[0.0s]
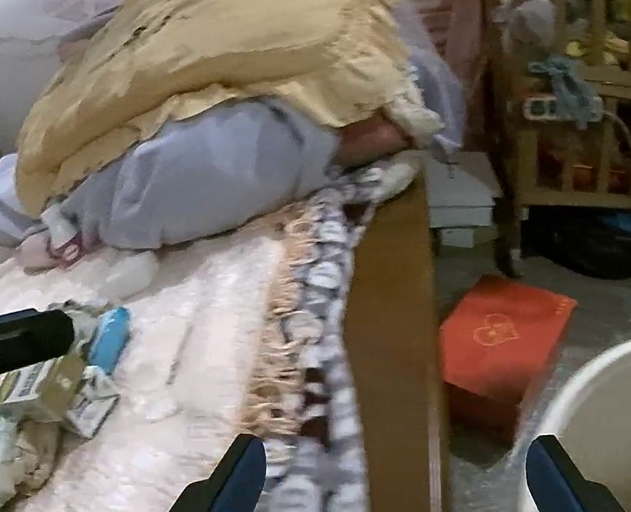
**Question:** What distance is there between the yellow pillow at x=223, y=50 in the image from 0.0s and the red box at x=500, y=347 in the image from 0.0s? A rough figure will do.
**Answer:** Roughly 633mm.

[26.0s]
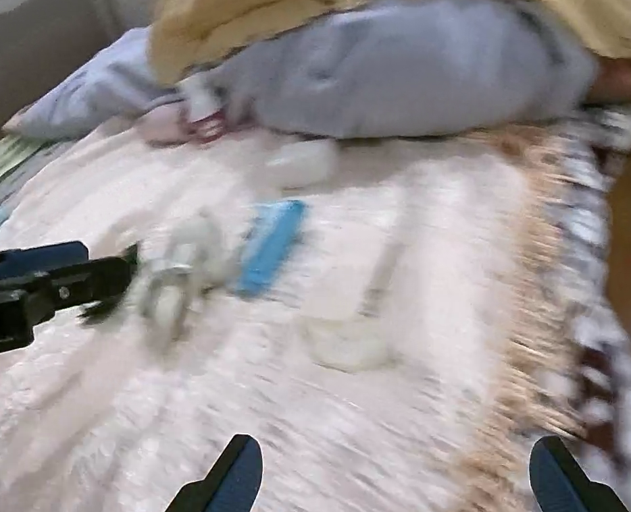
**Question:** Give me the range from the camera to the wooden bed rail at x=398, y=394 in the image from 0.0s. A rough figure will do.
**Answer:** Roughly 240mm.

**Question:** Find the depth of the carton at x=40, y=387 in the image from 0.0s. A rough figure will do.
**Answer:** Roughly 240mm.

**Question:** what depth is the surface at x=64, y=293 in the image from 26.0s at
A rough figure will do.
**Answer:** Roughly 160mm.

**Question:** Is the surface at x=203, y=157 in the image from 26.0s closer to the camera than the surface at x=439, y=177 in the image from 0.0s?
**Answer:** Yes.

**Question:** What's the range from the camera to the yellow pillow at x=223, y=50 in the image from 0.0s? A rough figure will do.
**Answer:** Roughly 406mm.

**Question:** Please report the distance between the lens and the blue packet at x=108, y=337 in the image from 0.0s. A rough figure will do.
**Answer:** Roughly 352mm.

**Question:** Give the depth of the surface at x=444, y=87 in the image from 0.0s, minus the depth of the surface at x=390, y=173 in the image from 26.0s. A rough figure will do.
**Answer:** 310mm.

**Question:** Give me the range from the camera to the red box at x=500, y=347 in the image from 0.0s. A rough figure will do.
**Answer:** Roughly 670mm.

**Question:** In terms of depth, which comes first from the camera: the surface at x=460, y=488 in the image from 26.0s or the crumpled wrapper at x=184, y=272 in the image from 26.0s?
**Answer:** The surface at x=460, y=488 in the image from 26.0s.

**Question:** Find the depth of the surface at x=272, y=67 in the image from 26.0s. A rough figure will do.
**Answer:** Roughly 437mm.

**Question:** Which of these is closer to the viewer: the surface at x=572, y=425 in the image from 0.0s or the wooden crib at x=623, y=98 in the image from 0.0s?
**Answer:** The surface at x=572, y=425 in the image from 0.0s.

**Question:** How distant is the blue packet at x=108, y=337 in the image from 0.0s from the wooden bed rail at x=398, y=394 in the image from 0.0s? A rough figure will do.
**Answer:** Roughly 271mm.

